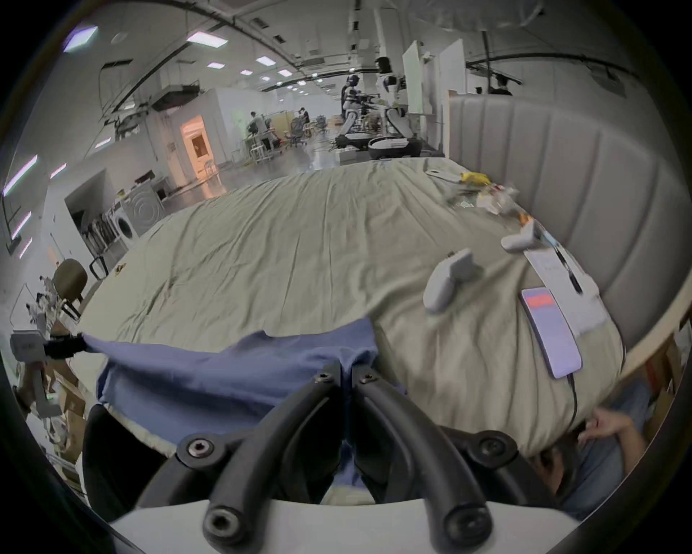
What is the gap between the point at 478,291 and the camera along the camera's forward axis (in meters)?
0.297

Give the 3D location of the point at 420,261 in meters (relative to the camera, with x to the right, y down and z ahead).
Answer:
(0.139, -0.029, 0.366)

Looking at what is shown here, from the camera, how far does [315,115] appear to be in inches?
207.32

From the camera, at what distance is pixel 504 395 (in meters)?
0.174

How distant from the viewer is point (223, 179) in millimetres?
4145

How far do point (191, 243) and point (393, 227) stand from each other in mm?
669

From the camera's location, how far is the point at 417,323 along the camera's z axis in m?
0.277

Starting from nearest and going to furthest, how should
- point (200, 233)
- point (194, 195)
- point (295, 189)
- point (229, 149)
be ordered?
point (200, 233)
point (295, 189)
point (194, 195)
point (229, 149)

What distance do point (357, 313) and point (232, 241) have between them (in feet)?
1.454

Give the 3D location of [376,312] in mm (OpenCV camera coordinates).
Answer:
(45, 53, 301)

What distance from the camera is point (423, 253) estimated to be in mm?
382

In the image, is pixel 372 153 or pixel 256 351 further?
pixel 372 153

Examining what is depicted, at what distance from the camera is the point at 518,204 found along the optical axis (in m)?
0.471

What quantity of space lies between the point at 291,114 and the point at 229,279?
276.54 inches

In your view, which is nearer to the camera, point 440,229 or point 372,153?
point 440,229

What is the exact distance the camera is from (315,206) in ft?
1.983

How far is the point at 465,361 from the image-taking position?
22.1cm

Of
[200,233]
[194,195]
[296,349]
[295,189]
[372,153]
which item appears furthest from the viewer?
[194,195]

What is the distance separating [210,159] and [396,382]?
785.3 centimetres

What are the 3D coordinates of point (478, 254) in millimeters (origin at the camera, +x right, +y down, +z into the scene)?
(268, -46, 359)

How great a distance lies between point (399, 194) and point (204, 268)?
1.977ft

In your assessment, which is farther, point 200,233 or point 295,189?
point 295,189

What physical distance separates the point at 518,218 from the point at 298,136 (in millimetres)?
6714
